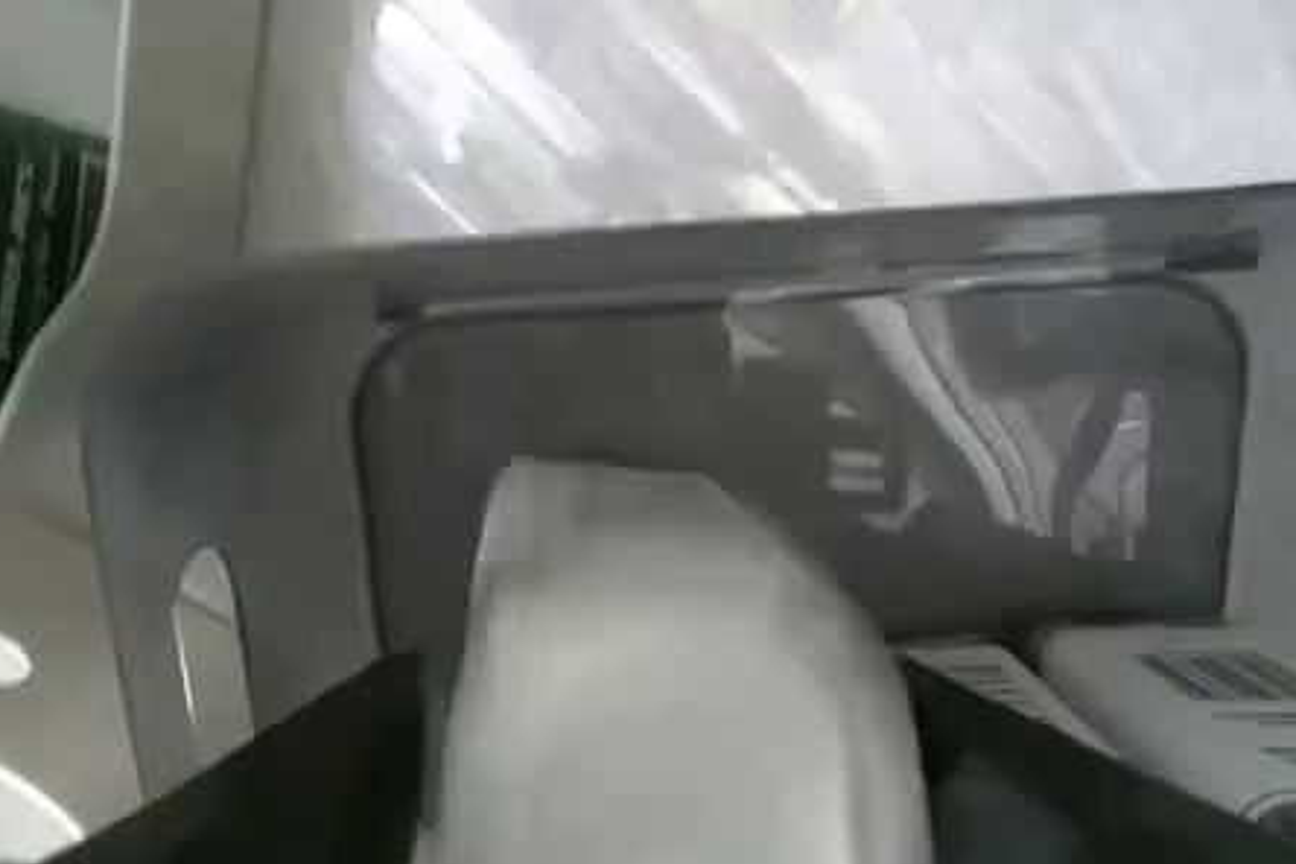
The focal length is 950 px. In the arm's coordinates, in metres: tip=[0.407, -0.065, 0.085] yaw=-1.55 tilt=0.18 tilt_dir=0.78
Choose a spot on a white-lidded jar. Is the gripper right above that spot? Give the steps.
White-lidded jar: at (678, 763)
Spot straight below the gripper: (651, 698)
Gap right in the image ≈ 0.004 m
Gap up in the image ≈ 0.006 m (measured in the arm's xy plane; from this camera angle, the point appears below the landing spot)
Image right, in the arm's axes = (cos(yaw), sin(yaw)) = (cos(-1.55), sin(-1.55)) = (0.021, -1.000)
Image up, in the arm's axes = (-sin(yaw), cos(yaw)) = (1.000, 0.021)
Move = gap right × image right + gap up × image up = 0.004 × (0.021, -1.000) + 0.006 × (1.000, 0.021) = (0.006, -0.004) m
Goal = tip + move = (0.407, -0.065) + (0.006, -0.004) = (0.413, -0.069) m
Length of the move = √(0.006² + (-0.004)²) = 0.007 m
Lined up (within 0.02 m)? 0.007 < 0.02, so yes
